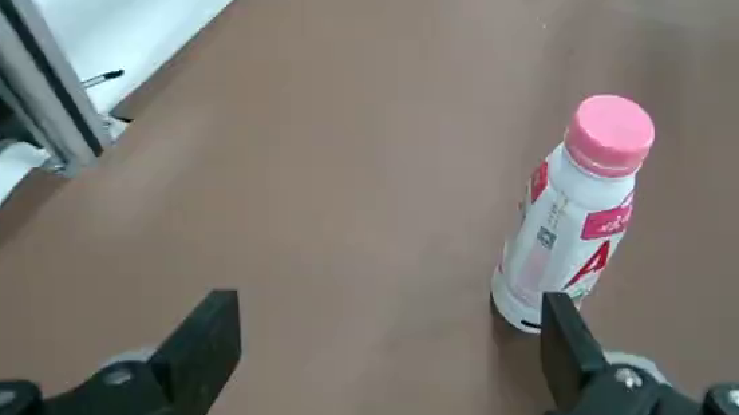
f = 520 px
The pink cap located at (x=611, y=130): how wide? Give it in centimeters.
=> 3.9
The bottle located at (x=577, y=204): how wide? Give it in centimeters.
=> 5.6
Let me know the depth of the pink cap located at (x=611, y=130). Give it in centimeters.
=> 25.0
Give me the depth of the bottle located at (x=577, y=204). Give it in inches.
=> 10.7
